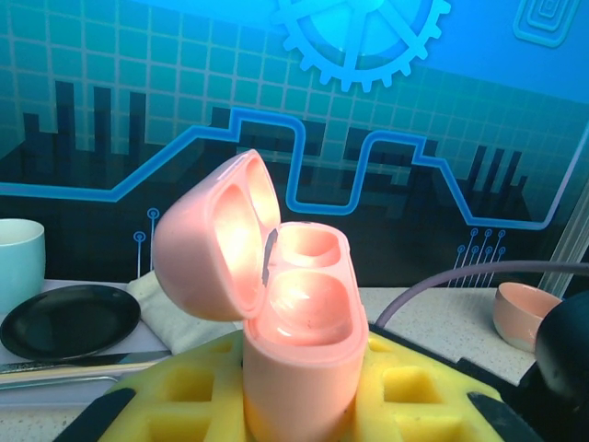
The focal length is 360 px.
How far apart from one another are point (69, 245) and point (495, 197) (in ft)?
2.494

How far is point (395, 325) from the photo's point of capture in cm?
58.9

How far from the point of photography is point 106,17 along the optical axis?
0.438 metres

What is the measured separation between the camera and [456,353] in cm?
54.8

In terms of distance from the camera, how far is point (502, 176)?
27.35 inches

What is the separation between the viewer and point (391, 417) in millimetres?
55

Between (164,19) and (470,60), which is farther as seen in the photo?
(470,60)

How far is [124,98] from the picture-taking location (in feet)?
1.557

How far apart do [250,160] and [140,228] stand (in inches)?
20.03

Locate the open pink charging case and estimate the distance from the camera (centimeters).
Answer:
(299, 305), 6.9 centimeters

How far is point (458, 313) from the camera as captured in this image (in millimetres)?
658

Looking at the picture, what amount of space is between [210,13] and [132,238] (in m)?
0.339

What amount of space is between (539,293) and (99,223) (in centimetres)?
73.3

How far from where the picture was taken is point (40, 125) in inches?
18.09

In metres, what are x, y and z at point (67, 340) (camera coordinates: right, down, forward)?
(-0.271, 0.143, 0.423)

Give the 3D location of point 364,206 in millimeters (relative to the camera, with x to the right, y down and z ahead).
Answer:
(125, -24, 637)

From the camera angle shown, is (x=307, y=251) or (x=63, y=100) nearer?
(x=307, y=251)

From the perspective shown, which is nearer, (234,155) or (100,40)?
(100,40)
